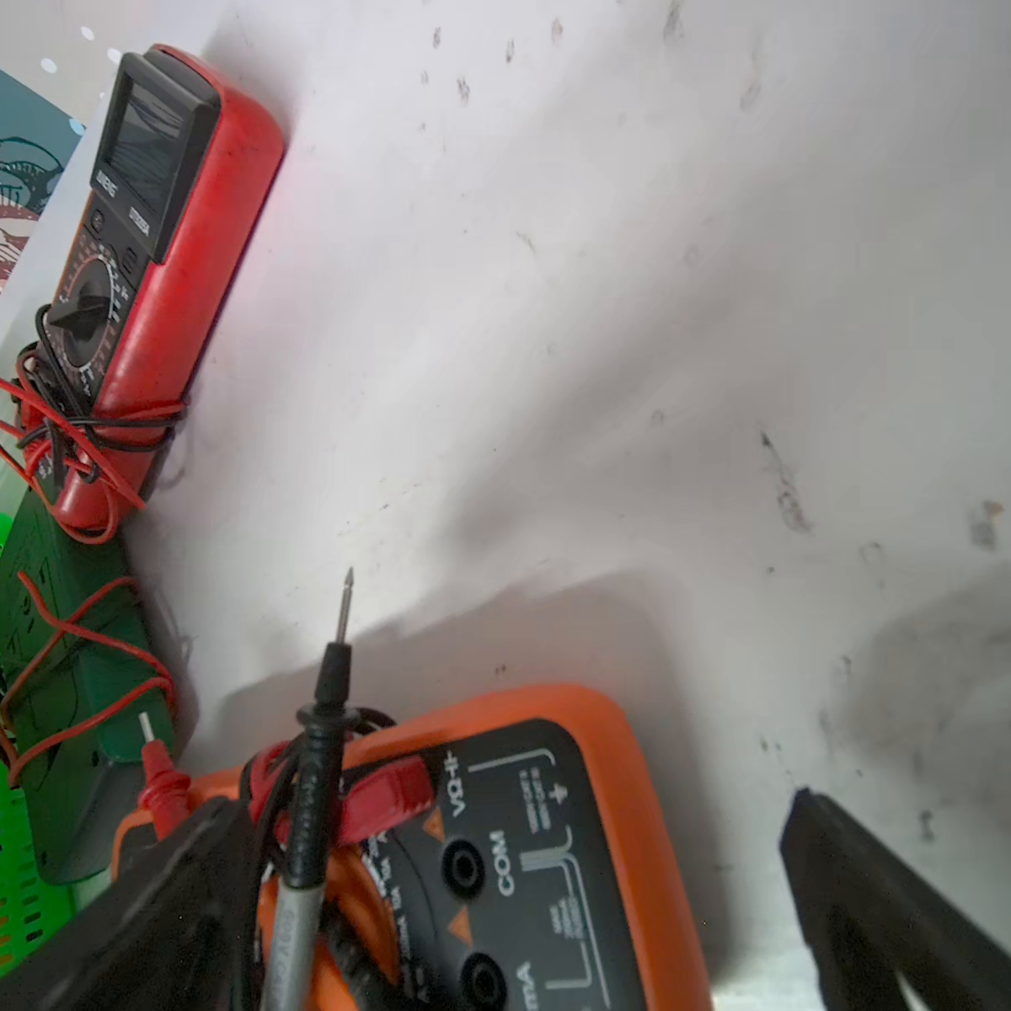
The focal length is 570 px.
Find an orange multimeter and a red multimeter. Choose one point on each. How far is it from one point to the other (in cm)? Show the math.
Orange multimeter: pixel (518, 900), depth ≈ 11.1 cm
Red multimeter: pixel (192, 145), depth ≈ 20.8 cm
Difference across the image ≈ 22.8 cm
Depth difference = 20.8 − 11.1 = 9.7 cm
Straight-line distance = √(difference across the image² + depth difference²) = √(22.8² + 9.7²) = 24.8 cm
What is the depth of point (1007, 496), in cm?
9.9
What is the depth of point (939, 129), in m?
0.108
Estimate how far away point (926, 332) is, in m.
0.107
